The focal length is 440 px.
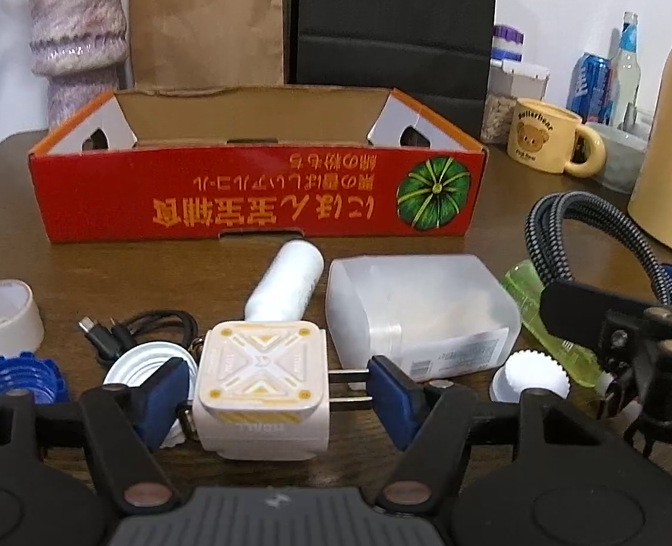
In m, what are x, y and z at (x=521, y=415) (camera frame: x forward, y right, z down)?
(0.089, 0.042, 0.031)

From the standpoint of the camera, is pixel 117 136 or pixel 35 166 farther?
pixel 117 136

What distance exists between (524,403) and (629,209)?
462 millimetres

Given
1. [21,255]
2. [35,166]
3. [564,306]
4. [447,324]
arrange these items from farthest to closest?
[21,255] → [35,166] → [447,324] → [564,306]

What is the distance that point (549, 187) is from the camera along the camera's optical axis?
18.61 inches

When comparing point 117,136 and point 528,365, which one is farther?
point 117,136

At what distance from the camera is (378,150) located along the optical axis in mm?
285

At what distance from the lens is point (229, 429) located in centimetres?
12.4

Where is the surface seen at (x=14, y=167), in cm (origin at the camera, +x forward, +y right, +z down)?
(40.2, -36.6, -12.1)

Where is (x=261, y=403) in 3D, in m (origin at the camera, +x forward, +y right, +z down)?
(0.123, -0.021, 0.038)

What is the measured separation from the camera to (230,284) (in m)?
0.262

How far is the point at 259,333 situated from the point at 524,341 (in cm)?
16.9

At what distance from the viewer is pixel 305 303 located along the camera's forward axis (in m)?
0.225

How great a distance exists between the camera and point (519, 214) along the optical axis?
15.54 inches

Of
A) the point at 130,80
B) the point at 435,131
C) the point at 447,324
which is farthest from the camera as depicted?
the point at 130,80

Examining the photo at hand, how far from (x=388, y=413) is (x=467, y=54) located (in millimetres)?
517

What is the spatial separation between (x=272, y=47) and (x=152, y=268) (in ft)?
1.200

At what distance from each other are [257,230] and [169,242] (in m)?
0.063

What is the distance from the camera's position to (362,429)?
0.602ft

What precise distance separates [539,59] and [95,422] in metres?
0.786

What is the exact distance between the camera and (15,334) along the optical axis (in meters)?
0.177

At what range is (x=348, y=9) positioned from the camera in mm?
455

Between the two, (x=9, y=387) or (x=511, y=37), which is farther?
(x=511, y=37)
